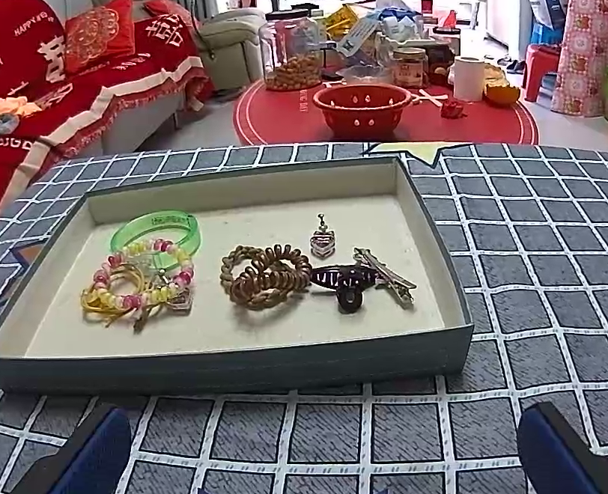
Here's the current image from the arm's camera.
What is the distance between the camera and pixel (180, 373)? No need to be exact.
~9 inches

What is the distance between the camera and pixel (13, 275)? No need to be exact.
~14 inches

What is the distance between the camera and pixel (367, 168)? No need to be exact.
~15 inches

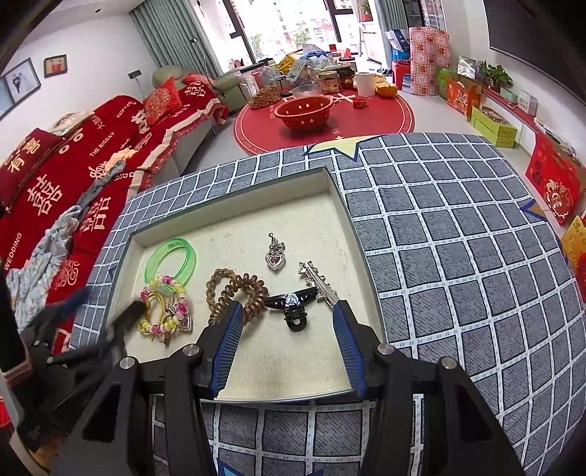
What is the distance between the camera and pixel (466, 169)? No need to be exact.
~9 inches

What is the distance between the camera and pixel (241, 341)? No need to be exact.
~7 inches

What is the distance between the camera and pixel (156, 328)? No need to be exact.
~7 inches

